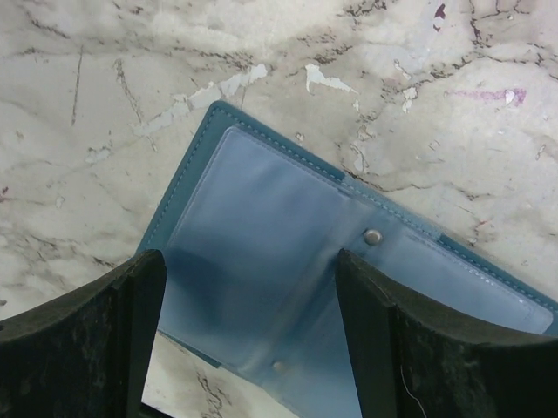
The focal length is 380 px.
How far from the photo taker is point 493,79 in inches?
5.23

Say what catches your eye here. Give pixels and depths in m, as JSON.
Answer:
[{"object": "teal-blue card holder", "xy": [282, 235], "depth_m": 0.154}]

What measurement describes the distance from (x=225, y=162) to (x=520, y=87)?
0.356ft

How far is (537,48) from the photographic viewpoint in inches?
5.08

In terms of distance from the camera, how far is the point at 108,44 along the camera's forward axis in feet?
0.48

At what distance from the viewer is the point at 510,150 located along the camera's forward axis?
13.8 cm

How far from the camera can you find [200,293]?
6.49 inches

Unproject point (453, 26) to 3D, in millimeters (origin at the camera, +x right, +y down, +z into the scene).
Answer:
(59, -62, 130)

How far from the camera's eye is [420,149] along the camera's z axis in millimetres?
141

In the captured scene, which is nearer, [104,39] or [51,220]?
[104,39]

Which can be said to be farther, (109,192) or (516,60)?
(109,192)

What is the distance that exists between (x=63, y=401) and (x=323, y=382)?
121 millimetres

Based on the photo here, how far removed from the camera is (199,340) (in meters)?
0.17

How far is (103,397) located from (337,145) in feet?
0.36

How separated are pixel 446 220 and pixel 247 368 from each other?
108 mm

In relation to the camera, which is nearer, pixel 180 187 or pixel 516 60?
pixel 516 60

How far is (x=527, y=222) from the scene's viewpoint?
0.14 metres

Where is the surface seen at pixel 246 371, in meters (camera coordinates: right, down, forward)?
(-0.015, 0.075, 0.173)
